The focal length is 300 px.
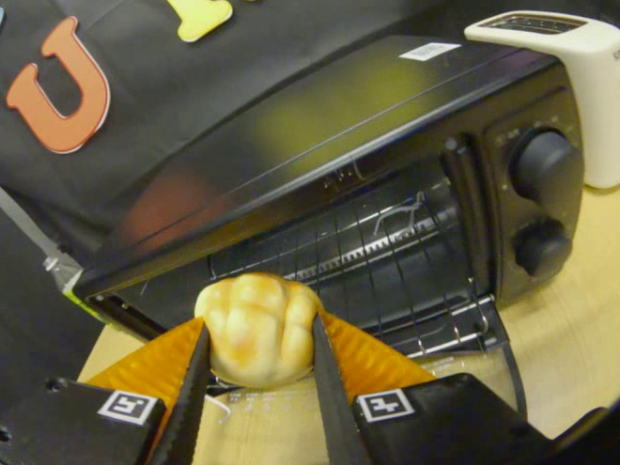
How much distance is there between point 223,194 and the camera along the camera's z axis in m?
0.14

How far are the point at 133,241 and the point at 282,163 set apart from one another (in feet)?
0.36

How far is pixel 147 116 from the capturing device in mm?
446

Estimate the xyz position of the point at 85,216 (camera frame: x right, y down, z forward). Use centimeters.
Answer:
(-51.3, -2.7, 55.5)

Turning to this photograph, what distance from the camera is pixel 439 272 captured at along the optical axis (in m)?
0.22

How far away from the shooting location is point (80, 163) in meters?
0.48

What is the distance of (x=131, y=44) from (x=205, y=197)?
488 mm

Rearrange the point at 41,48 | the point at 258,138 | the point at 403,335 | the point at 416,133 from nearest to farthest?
the point at 416,133, the point at 258,138, the point at 403,335, the point at 41,48

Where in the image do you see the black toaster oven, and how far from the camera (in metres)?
(348, 167), 0.104 metres

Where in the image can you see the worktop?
(603, 308)

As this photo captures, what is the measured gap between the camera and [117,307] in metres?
0.18

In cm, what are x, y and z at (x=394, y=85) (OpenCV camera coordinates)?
(4.6, -8.3, 13.2)

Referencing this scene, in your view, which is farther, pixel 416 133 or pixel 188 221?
pixel 188 221

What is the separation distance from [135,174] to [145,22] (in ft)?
1.13

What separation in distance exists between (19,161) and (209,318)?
0.74m

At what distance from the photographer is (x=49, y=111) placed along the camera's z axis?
0.40 meters

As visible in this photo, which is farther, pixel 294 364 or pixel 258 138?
pixel 258 138

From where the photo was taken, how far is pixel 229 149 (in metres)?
0.20

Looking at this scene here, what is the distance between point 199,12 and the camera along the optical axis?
1.143 feet
